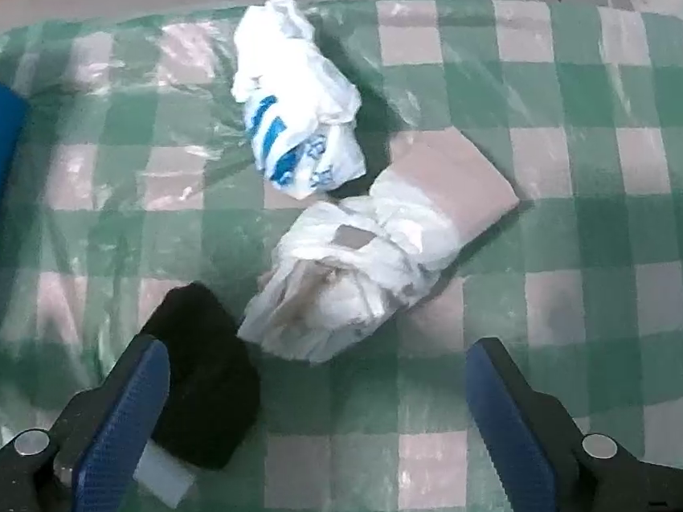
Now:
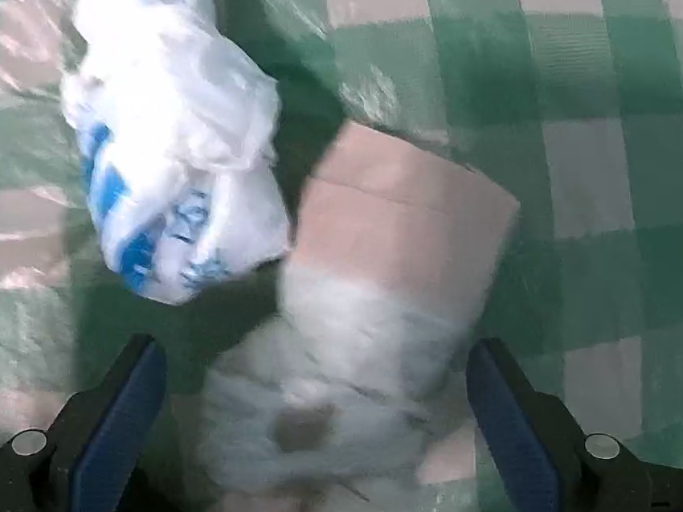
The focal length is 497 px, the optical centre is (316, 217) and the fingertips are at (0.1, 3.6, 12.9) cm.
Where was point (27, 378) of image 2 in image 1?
[159, 270]
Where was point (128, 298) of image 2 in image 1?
[249, 217]
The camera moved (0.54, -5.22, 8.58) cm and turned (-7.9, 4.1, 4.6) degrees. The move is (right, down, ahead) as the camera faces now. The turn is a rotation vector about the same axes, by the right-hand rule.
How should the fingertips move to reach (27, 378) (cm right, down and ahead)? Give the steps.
Same point in image 1: (159, 270)
Lens distortion: too large to triangulate
Depth by eye ≈ 13.7 cm
Right of the camera ≈ -9.5 cm
Down from the camera ≈ 5.3 cm
From the fingertips = (right, down, depth) − fingertips = (-9.5, 5.3, 13.7) − (0.1, 3.6, 12.9) = (-9.6, 1.7, 0.8) cm
Is that point where the fingertips would close? no
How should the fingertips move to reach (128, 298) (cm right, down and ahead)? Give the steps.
Same point in image 1: (249, 217)
Lens distortion: small
Without the rotation = (249, 217) rotated by (7.9, -4.1, -4.6) degrees = (209, 155)
Disparity in y = 155 − 298 = -143 px
Pixels from centre = 155 − 217 = -62 px
Depth = (focal length × move down − pixels from centre × move ahead) ÷ disparity = (497 × (-5.22) − (-62) × 8.58) ÷ (-143) = (-2594.34 − (-531.96)) ÷ (-143) = -2062.38 ÷ (-143) = 14.4 cm
Right of the camera ≈ -5.8 cm
Down from the camera ≈ 2.5 cm
From the fingertips = (right, down, depth) − fingertips = (-5.8, 2.5, 14.4) − (0.1, 3.6, 12.9) = (-5.9, -1.1, 1.5) cm
Is that point where the fingertips would close? no
